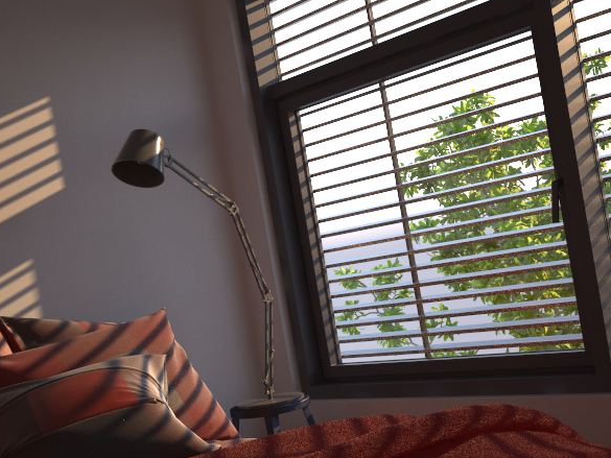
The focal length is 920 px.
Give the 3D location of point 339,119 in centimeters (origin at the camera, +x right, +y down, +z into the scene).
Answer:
(15, -48, 407)

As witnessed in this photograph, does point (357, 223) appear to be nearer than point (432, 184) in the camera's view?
No

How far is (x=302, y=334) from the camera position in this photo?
420cm

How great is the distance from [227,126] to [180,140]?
0.26 m

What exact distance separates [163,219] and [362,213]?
87 centimetres

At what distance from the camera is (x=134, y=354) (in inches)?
122

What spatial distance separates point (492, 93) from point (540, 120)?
0.23m

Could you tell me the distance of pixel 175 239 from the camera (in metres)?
4.09

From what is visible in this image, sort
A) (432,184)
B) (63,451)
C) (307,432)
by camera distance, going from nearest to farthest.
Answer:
(307,432) < (63,451) < (432,184)

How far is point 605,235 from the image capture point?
127 inches

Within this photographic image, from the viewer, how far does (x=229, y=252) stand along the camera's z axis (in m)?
4.29

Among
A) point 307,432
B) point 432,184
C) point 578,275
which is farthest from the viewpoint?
point 432,184

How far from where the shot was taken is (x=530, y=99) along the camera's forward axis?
3.42 m

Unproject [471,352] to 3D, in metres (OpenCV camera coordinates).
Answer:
(0.66, 0.49, 3.69)

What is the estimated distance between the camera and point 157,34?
4.19m

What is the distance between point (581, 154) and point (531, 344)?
29.9 inches

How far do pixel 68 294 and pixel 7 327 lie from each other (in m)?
0.44

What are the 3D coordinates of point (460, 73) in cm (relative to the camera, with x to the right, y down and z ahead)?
(60, -60, 362)

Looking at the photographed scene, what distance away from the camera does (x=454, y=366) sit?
3.70 m

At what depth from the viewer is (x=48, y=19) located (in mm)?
3810

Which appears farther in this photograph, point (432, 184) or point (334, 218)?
point (334, 218)

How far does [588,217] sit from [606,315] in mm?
341

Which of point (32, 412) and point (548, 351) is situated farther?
point (548, 351)
